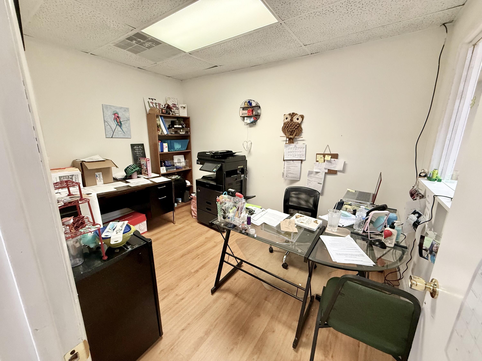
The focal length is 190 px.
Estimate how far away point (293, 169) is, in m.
2.746
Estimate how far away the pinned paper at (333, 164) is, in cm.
242.7
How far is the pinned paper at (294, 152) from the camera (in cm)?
267.4
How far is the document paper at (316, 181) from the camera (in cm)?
260.4
